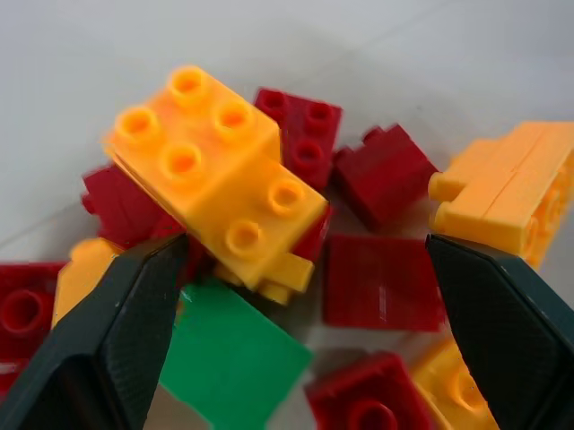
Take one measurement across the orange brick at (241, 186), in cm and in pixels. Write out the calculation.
Physical size ≈ 5.5 cm
Opposite edges: (150, 100), (297, 239)
Apparent size = √((297 − 150)² + (239 − 100)²) = 202 px
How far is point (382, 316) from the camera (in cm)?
10.9
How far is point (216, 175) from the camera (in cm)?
8.7
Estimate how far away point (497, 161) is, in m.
0.109
